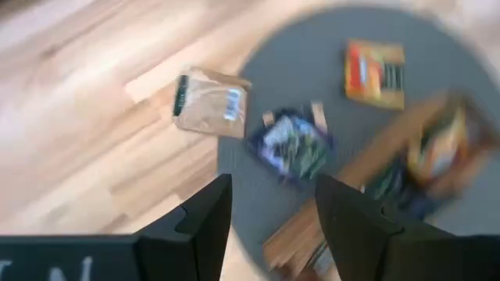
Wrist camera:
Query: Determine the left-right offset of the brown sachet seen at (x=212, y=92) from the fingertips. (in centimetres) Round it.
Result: Probably 5 centimetres left.
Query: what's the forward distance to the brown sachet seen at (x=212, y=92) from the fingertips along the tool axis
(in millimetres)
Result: Around 161 millimetres to go.
